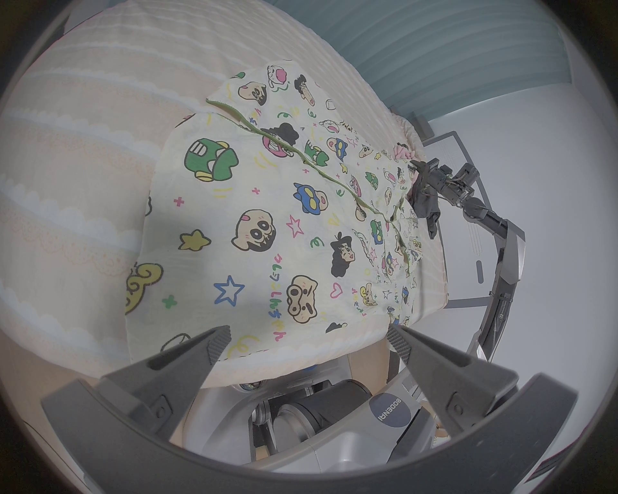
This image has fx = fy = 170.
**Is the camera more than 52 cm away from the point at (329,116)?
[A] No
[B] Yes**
[A]

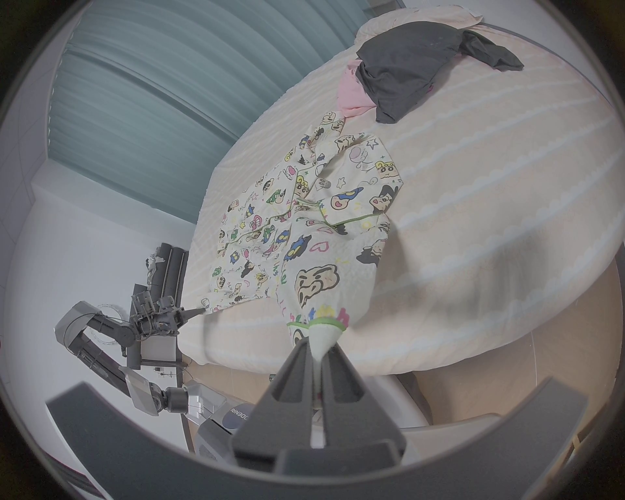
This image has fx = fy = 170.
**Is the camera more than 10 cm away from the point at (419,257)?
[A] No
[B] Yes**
[B]

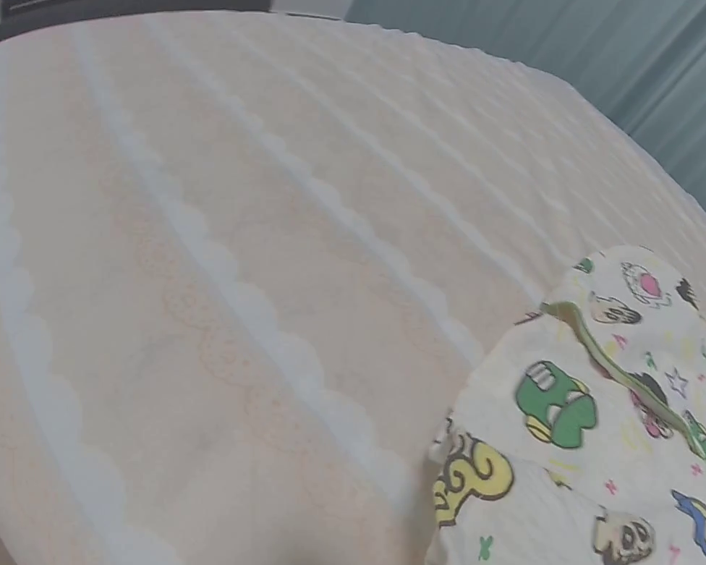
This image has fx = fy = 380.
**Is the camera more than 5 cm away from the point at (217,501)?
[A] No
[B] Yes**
[B]

